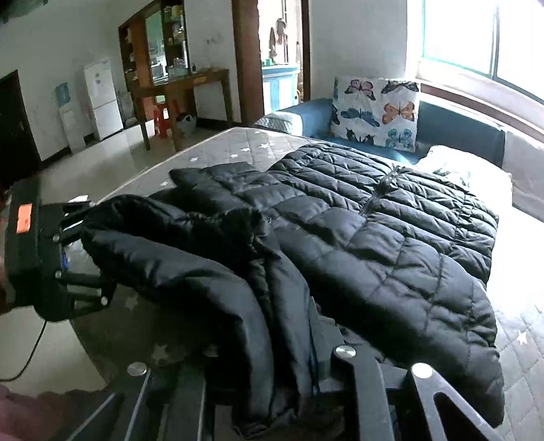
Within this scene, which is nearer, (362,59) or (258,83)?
(362,59)

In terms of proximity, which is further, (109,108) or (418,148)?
(109,108)

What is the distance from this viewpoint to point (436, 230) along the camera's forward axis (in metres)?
0.302

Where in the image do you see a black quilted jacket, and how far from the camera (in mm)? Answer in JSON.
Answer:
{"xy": [380, 239], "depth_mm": 287}

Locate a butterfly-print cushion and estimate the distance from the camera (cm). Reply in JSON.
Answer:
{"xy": [374, 112], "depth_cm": 147.4}

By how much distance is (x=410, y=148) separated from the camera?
141.8cm

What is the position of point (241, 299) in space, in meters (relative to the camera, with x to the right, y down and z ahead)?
(-0.011, 0.029, 0.088)

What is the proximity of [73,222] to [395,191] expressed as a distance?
46.2 centimetres

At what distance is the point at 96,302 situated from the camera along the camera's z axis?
0.198 meters

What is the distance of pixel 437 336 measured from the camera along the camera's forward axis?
163 millimetres

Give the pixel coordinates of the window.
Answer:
(523, 32)

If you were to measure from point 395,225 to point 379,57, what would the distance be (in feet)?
5.861

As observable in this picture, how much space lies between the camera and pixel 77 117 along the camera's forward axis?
279.7 centimetres

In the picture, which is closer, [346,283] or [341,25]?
[346,283]

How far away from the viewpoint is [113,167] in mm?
2385

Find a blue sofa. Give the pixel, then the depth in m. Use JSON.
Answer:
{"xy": [303, 113], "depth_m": 1.451}

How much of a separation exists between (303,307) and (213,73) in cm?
274.6

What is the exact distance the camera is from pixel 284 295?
92 mm

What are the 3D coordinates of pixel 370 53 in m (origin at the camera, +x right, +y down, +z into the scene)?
(0.730, -1.270, 1.476)

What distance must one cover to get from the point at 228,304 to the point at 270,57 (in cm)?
382.6

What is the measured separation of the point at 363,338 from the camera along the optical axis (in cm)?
20.2
